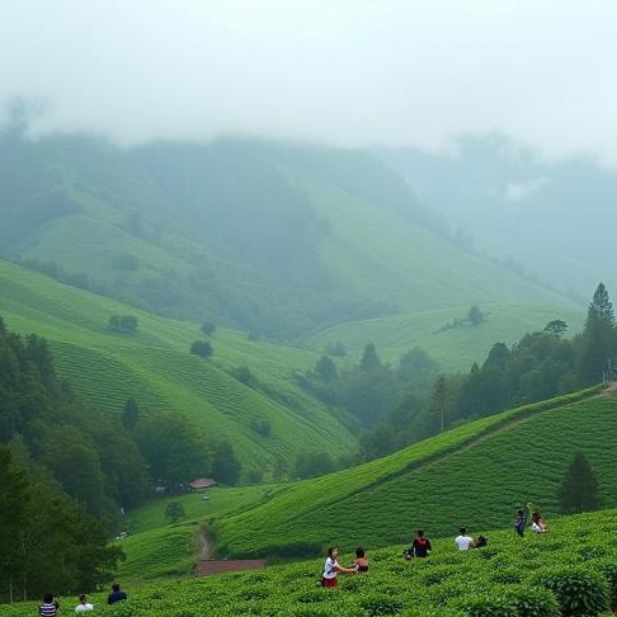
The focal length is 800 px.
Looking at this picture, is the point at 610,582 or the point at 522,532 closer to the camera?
the point at 610,582

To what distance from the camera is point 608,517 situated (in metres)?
41.3

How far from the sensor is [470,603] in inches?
744

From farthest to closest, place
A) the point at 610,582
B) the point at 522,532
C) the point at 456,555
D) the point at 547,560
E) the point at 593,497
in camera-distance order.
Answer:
the point at 593,497, the point at 522,532, the point at 456,555, the point at 547,560, the point at 610,582

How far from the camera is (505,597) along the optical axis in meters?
19.1

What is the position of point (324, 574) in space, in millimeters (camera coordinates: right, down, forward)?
(572, 9130, 27147)

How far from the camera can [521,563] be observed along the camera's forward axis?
25297 mm

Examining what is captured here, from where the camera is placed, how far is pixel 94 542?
74.8m

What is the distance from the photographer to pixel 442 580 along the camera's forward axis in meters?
24.9

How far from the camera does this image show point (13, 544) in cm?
5997

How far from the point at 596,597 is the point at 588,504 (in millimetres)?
58037

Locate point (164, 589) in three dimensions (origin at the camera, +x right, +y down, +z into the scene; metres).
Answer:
(-6.80, 13.44, 38.36)

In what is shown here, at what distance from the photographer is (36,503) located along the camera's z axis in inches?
2830

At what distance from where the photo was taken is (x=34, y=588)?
67.7 meters

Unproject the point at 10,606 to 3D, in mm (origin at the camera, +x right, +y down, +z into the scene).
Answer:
(-15676, 15836, 43281)

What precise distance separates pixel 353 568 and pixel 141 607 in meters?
8.10

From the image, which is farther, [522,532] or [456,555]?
[522,532]

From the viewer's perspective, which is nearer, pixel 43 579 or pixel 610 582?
pixel 610 582

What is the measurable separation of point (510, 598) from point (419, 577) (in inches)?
274

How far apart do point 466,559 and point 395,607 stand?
9.87 meters

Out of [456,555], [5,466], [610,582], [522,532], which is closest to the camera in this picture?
[610,582]

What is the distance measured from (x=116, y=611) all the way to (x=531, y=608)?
1657 cm

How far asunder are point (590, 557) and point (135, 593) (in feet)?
75.0
